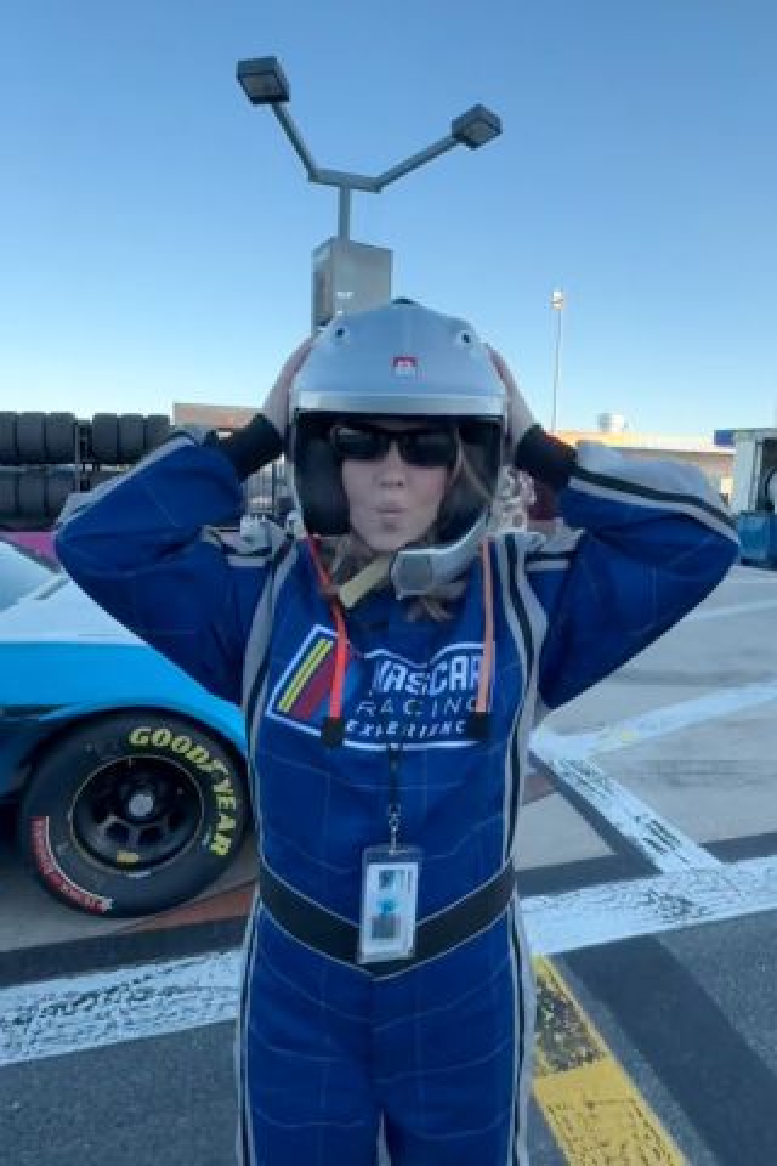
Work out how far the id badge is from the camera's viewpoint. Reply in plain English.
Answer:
Roughly 1.23 m from the viewpoint.
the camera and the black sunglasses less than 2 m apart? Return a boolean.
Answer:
true
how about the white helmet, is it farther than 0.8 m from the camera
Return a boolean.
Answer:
true
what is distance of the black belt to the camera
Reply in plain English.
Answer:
Roughly 1.26 m.
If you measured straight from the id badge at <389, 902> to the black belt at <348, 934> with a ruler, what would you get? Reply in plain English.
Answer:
Straight line: 0.07 m.
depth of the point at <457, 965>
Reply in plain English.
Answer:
Approximately 1.28 m.
